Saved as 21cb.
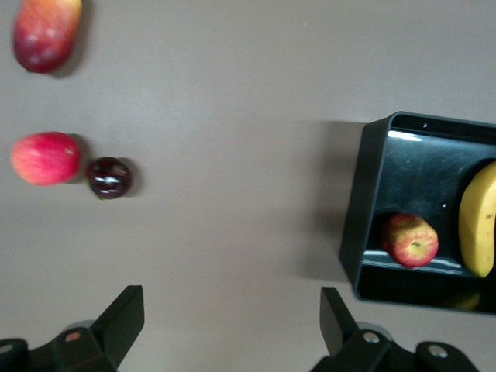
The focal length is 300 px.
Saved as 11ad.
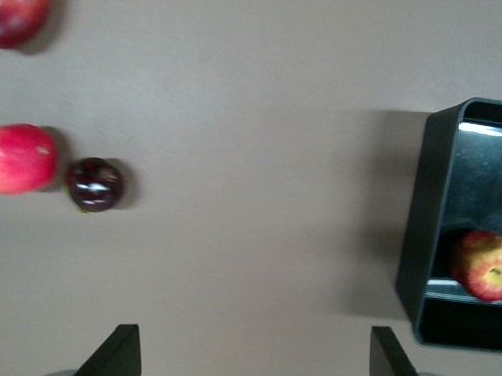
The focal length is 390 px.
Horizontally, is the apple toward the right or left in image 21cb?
right
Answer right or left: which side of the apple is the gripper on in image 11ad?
left
